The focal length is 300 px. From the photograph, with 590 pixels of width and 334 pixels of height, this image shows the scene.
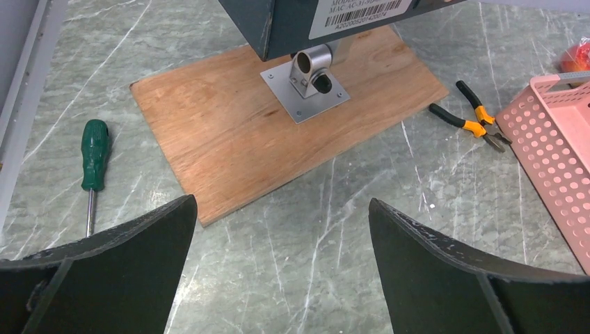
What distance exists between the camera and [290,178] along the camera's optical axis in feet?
1.274

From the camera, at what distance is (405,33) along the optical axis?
562 mm

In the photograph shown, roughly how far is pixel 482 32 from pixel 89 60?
2.327ft

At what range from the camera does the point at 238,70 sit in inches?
17.38

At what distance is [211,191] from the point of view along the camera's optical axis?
36.0 centimetres

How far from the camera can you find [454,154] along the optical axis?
1.514ft

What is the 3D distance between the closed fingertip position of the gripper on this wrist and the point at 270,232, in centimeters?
22.3

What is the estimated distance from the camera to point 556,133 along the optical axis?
16.25 inches

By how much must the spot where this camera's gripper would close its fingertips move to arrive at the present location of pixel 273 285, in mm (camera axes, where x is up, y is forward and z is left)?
(-115, 190, 17)

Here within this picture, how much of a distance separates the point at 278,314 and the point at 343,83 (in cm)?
33.5

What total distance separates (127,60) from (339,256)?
0.400 m

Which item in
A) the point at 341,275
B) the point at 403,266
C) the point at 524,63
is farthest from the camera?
the point at 524,63

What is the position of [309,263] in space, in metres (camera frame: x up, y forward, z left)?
(-0.112, 0.356, -0.019)

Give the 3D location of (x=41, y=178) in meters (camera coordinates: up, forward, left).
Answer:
(-0.011, 0.344, 0.293)

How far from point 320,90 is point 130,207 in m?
0.278

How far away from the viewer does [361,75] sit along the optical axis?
479 millimetres

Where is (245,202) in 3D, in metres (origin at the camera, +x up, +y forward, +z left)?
(-0.041, 0.364, 0.058)

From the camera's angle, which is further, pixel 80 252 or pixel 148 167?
pixel 148 167

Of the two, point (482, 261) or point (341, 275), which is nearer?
point (482, 261)

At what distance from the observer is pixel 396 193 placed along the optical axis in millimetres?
416

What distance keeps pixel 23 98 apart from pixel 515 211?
0.695 metres

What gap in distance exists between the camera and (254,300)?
0.330 meters

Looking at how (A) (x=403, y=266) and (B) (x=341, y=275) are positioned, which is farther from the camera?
(B) (x=341, y=275)

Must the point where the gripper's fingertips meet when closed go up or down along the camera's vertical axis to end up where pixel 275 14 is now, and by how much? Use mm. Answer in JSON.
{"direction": "up", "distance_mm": 63}

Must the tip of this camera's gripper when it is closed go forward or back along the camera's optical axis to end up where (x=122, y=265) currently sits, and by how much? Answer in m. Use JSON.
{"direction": "back", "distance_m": 0.063}

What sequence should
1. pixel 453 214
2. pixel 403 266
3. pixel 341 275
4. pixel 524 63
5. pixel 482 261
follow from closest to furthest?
pixel 482 261 < pixel 403 266 < pixel 341 275 < pixel 453 214 < pixel 524 63

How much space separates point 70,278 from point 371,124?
422 millimetres
